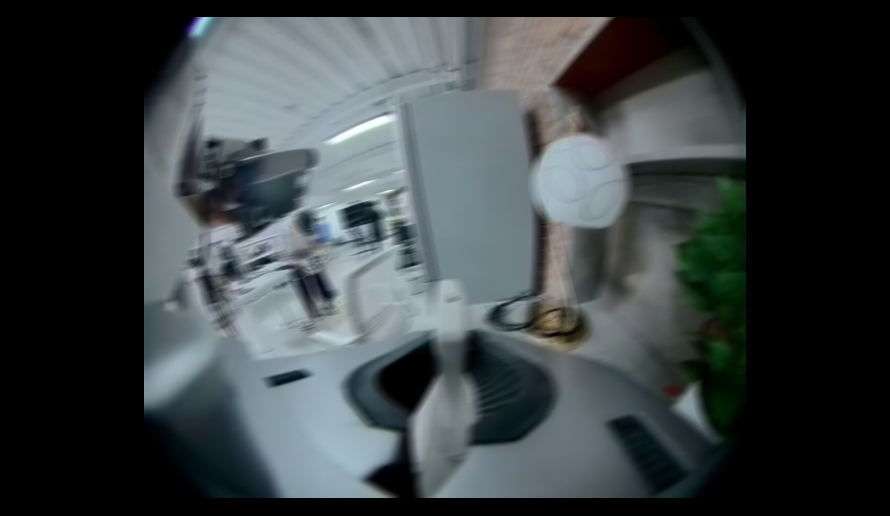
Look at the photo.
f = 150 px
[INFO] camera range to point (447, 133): 52.0 centimetres
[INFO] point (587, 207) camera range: 12.7 centimetres
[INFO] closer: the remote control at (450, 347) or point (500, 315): the remote control at (450, 347)
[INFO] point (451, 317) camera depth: 9.2 centimetres
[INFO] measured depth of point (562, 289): 33.4 centimetres
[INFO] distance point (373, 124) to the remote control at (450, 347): 299.9 centimetres
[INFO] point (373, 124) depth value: 181.8 centimetres
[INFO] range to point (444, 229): 65.6 centimetres
